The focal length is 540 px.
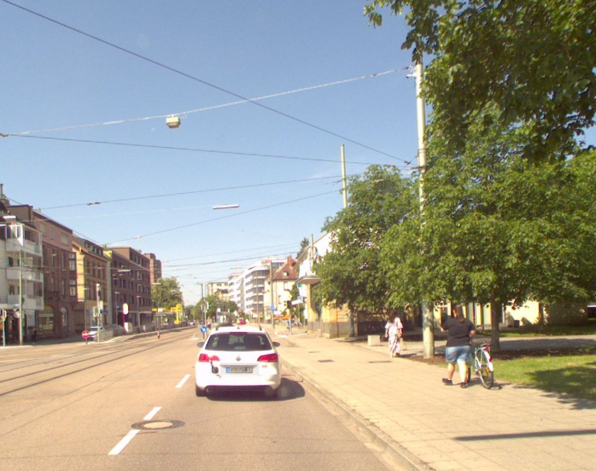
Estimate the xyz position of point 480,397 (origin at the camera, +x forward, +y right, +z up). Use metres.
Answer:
(8.83, 2.91, -2.63)

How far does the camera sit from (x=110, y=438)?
6.52m

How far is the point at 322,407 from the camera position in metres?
9.21

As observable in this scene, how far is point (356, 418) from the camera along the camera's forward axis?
25.2 ft

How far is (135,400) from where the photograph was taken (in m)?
10.1

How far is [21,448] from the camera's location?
6.06 metres

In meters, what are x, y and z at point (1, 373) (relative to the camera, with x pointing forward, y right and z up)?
(17.40, -10.52, -4.76)

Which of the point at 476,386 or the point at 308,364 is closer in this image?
the point at 476,386

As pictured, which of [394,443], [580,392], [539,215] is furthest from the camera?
[539,215]

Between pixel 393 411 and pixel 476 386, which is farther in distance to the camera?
pixel 476 386

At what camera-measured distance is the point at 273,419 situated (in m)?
7.93

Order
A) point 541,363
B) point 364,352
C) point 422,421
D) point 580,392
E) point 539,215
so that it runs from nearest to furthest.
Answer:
point 422,421 → point 580,392 → point 541,363 → point 539,215 → point 364,352

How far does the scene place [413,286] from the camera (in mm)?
17240

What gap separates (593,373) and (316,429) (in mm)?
7074

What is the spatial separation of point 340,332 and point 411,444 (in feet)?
99.3

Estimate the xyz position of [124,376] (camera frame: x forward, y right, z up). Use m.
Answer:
(15.16, -5.24, -4.14)

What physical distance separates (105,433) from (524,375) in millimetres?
8478

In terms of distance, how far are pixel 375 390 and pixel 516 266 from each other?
8.20m

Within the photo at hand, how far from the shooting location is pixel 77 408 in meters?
9.24

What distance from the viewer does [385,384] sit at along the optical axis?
1111cm

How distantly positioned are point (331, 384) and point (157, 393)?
3837 mm

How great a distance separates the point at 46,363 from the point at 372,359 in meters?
14.1

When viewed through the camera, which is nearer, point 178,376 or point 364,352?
point 178,376
